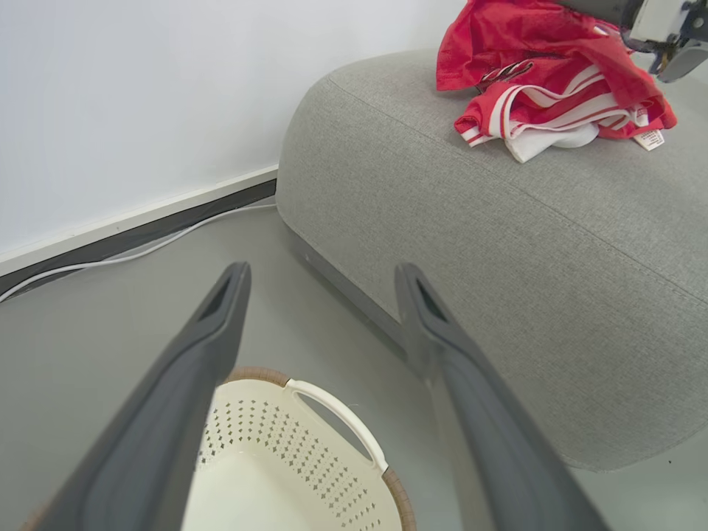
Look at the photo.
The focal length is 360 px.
<question>Say how much deeper the point at [378, 180] sits than the seat seen at [539, 243].</question>
<answer>6.2 centimeters</answer>
<question>Find the basket. Give the pixel, then the depth in centimeters.</question>
<answer>[310, 458], 35.1 centimeters</answer>
